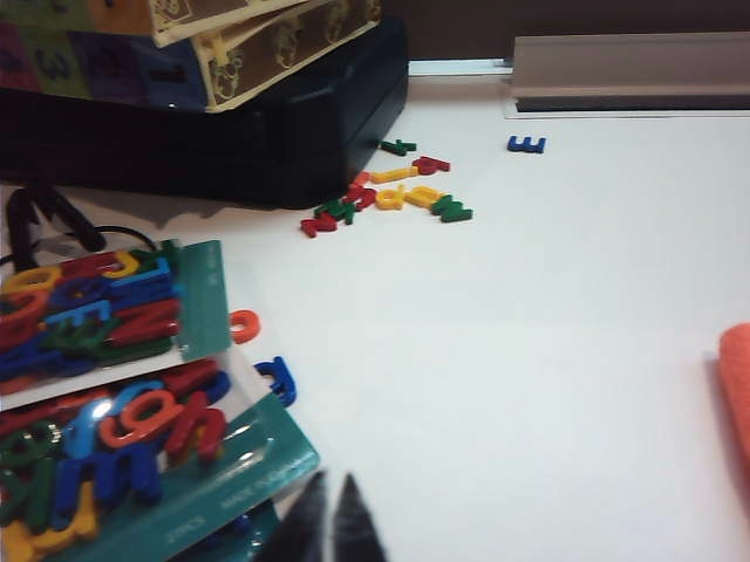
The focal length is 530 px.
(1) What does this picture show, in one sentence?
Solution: It shows a white table with packaged and loose colorful plastic letters, a black case with boxes stacked on it, and the dark tips of a gripper at the bottom.
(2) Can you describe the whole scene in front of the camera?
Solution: A white tabletop holds colorful plastic letters, some scattered loose and others in clear packages with teal card on the left. Behind them is a black case with colorful, patterned boxes on top, and a rounded orange-red object pokes in at the right edge. Blurry dark gripper tips show at the bottom.
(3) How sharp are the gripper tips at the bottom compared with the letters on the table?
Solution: The gripper tips are much blurrier than the letters.
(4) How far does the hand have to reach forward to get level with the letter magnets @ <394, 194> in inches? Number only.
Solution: 13.7
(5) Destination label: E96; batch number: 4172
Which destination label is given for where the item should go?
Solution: The destination label is E96.
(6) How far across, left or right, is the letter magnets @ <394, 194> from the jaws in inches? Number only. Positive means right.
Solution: 0.5
